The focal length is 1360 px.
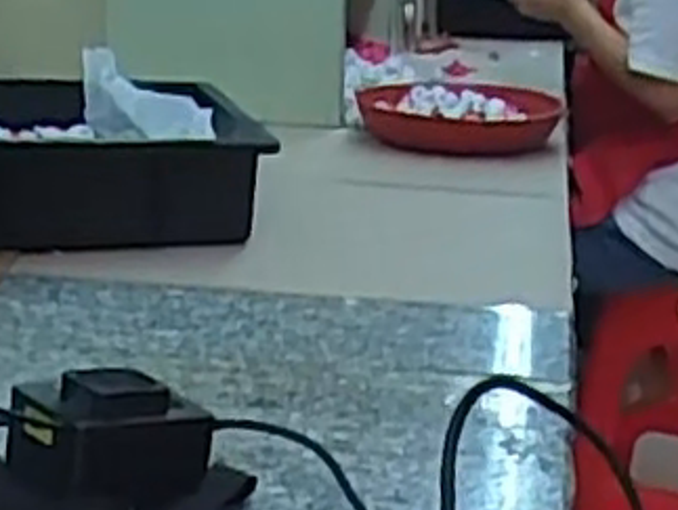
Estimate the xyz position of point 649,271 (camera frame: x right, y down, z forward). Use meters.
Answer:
(0.473, 0.025, 2.040)

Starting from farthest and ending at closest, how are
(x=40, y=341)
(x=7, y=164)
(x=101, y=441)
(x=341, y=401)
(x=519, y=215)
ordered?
(x=519, y=215)
(x=7, y=164)
(x=40, y=341)
(x=341, y=401)
(x=101, y=441)

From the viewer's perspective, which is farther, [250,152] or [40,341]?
[250,152]

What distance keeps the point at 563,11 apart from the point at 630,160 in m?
0.26

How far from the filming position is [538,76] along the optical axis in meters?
2.49

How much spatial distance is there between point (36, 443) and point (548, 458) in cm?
27.5

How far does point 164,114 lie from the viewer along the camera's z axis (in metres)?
1.32

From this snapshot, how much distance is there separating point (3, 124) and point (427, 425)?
2.197ft

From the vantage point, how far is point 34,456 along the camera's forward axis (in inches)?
25.57

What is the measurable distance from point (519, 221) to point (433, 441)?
23.90 inches

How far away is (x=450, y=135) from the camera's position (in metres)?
1.58

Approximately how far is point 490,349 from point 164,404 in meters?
0.33

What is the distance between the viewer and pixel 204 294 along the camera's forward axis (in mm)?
1042

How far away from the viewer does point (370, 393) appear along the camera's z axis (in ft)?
2.80

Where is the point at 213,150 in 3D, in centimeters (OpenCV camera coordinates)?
(-10.3, -8.6, 113.6)

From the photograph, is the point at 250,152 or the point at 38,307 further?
the point at 250,152

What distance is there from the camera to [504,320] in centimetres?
100.8

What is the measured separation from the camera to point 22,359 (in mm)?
905

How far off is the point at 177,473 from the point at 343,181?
0.77 meters

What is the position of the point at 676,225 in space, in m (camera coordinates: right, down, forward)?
(0.500, -0.044, 1.981)

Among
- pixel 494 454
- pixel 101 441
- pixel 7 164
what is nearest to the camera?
pixel 101 441

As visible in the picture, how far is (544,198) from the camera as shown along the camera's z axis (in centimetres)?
140.6

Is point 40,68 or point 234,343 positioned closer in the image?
point 234,343
